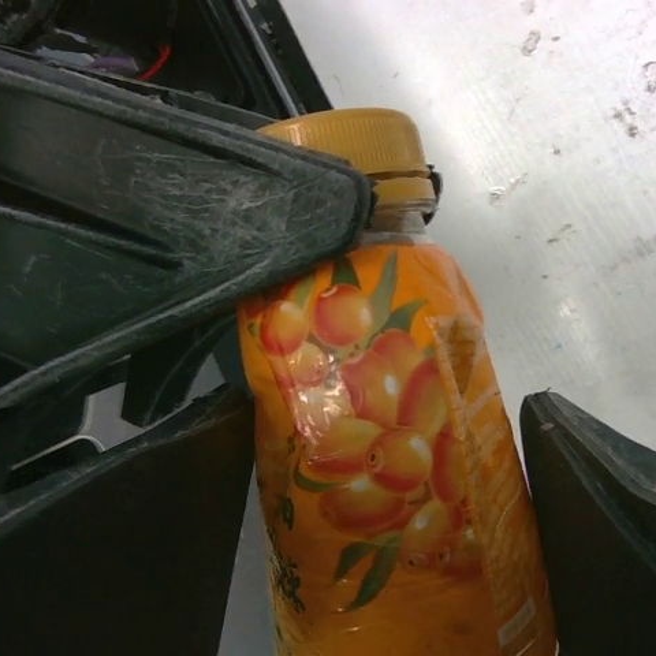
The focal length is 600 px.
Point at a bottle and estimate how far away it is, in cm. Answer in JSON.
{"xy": [409, 577], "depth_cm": 9.9}
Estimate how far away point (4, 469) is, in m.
0.130
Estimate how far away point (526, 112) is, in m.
0.282
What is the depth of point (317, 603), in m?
0.101
